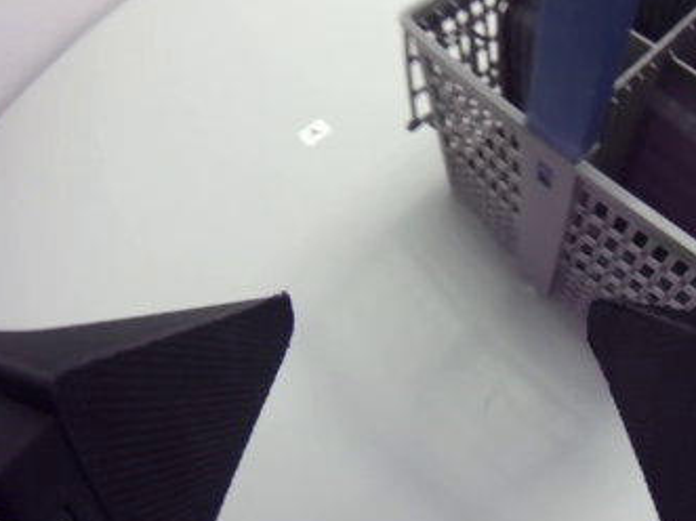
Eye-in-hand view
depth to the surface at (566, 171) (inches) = 4.9
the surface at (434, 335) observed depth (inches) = 8.7
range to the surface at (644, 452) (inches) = 3.0
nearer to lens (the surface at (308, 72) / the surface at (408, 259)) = surface at (408, 259)
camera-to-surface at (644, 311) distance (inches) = 3.1
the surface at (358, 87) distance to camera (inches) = 11.6
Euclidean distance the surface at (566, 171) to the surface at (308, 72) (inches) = 9.3
